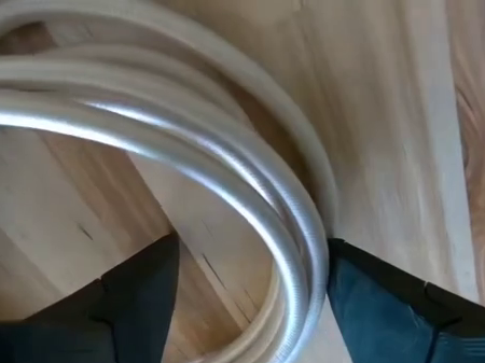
> Please report the distance between the fingertips and the white coil. Report lengths in centimeters.
6.5 cm.
